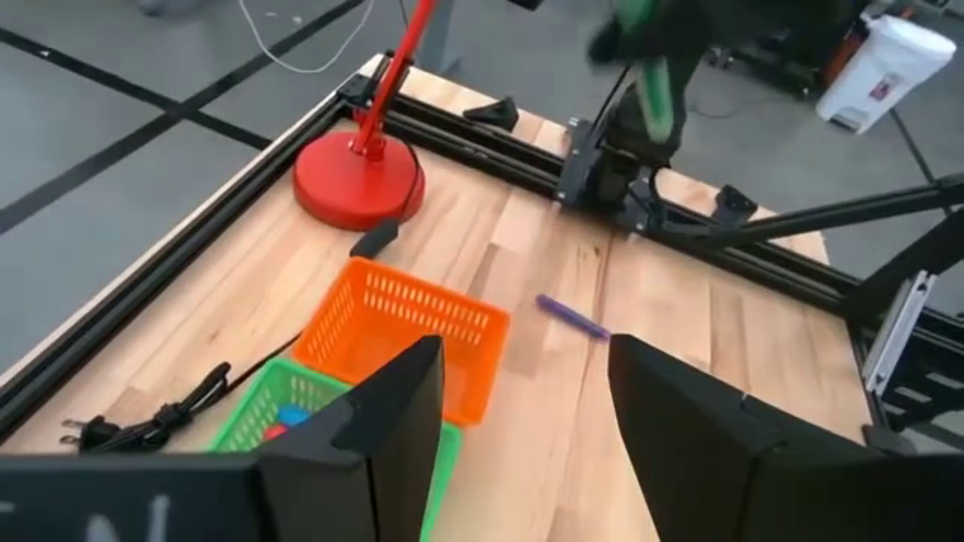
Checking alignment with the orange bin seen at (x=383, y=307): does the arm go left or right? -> Left.
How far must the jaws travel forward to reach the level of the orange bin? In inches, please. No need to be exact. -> Roughly 13 inches.
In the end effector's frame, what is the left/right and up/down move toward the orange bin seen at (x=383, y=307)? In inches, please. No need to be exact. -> Left: 4 inches, then down: 5 inches.
